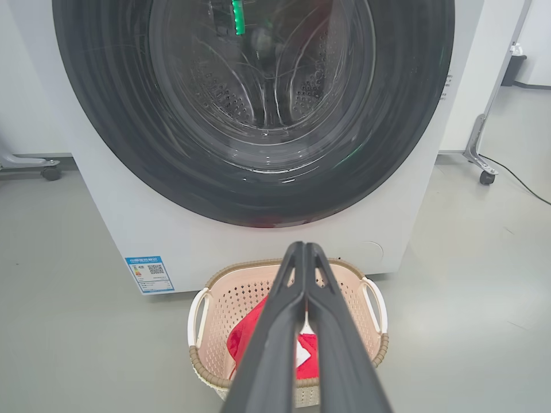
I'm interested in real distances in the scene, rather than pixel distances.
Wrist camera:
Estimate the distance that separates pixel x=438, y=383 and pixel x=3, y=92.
about 131.1 centimetres
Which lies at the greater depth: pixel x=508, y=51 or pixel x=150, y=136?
pixel x=508, y=51
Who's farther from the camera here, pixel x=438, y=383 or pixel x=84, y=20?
pixel x=438, y=383
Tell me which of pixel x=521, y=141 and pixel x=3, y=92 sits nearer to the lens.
pixel x=3, y=92
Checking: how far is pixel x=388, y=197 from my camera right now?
about 50.8 centimetres
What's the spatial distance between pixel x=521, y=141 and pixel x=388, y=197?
about 137.1 centimetres
